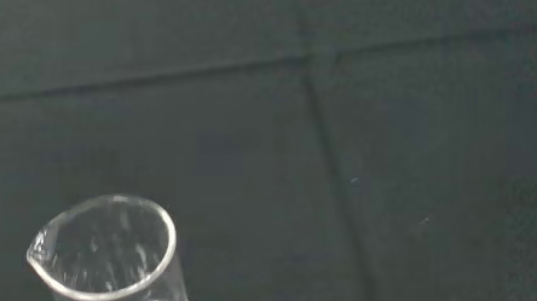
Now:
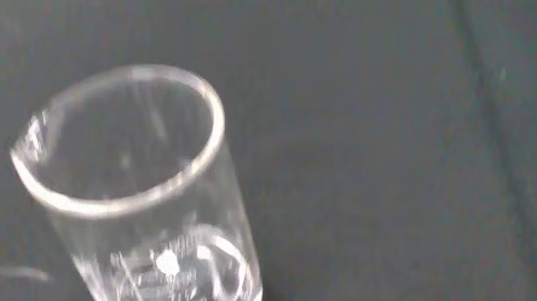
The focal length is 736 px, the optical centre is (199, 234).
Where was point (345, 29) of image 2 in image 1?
[241, 144]
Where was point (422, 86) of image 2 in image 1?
[299, 190]
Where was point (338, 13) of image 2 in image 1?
[235, 131]
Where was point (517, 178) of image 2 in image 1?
[365, 259]
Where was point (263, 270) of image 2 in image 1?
out of view
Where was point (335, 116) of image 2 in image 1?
[239, 213]
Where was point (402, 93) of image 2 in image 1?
[285, 196]
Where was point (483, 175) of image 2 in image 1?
[342, 257]
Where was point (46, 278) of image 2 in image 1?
out of view
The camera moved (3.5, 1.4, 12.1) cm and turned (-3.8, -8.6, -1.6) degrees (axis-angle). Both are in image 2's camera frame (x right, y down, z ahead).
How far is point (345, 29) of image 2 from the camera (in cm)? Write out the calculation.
Match in image 1: (241, 144)
Lens distortion: small
Without the rotation = (241, 144) rotated by (3.8, 8.6, 1.6) degrees = (358, 94)
Shift in y = 94 - 29 = 65 px
Pixels from centre = 94 - 234 = -140 px
Depth = (focal length * move down - pixels from centre * move ahead) / shift = (736 * 1.4 - (-140) * 12.1) / 65 = (1030.4 - (-1694)) / 65 = 2724.4 / 65 = 41.9 cm
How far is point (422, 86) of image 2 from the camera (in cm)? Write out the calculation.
Match in image 1: (299, 190)
Lens distortion: small
Without the rotation = (299, 190) rotated by (3.8, 8.6, 1.6) degrees = (418, 143)
Shift in y = 143 - 86 = 57 px
Pixels from centre = 143 - 234 = -91 px
Depth = (focal length * move down - pixels from centre * move ahead) / shift = (736 * 1.4 - (-91) * 12.1) / 57 = (1030.4 - (-1101.1)) / 57 = 2131.5 / 57 = 37.4 cm
